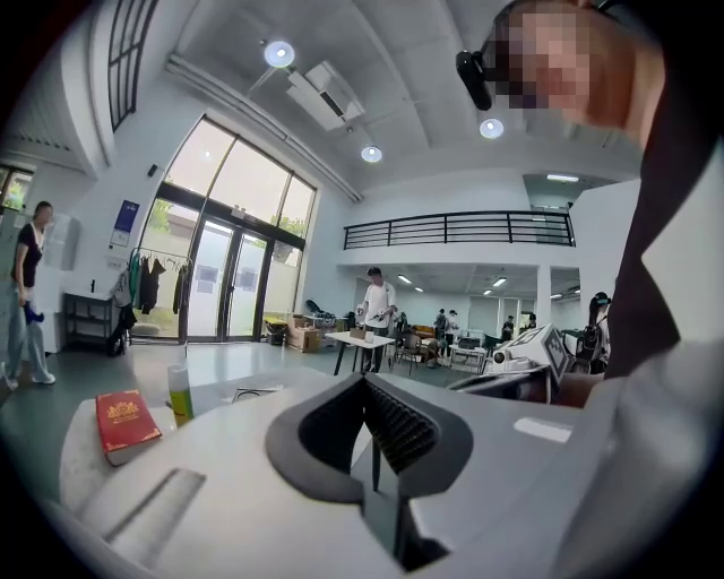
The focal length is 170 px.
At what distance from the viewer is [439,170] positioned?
389.2 centimetres

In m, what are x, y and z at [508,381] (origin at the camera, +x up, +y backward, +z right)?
(-0.092, -0.123, 0.144)

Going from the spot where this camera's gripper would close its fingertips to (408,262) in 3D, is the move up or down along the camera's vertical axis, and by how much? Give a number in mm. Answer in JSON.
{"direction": "up", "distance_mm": 642}

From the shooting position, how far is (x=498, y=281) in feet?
12.890

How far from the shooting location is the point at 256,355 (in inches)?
105.91

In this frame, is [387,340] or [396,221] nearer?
[387,340]

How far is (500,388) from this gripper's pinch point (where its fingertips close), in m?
0.137

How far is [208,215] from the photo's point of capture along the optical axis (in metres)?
2.388

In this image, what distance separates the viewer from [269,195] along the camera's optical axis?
3.453 metres

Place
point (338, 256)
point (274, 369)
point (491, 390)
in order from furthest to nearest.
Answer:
point (338, 256) → point (274, 369) → point (491, 390)

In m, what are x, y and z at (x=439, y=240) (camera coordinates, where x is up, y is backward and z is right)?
(1.129, -3.761, 1.859)

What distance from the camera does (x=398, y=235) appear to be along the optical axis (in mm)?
4337

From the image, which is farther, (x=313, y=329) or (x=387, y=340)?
(x=313, y=329)

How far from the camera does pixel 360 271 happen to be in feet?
20.064

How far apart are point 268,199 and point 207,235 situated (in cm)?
163.2

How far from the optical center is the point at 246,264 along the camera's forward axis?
318.9 cm

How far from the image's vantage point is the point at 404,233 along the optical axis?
4.243m

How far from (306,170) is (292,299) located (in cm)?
341.9

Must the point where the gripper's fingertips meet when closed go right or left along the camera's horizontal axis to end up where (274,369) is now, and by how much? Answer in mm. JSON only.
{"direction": "left", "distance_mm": 1373}

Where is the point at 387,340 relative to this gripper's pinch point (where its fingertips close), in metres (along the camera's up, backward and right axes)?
(-0.645, -2.035, 0.332)

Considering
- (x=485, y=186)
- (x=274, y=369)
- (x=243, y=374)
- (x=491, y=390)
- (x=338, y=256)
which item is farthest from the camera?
(x=338, y=256)

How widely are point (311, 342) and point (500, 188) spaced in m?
5.764

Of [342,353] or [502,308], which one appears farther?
[502,308]

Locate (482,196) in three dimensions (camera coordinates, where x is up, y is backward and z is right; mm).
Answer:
(2217, -3305, 2928)

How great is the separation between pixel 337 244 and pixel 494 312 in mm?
6351

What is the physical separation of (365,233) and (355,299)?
2.356 meters

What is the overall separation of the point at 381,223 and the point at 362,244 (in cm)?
83.1
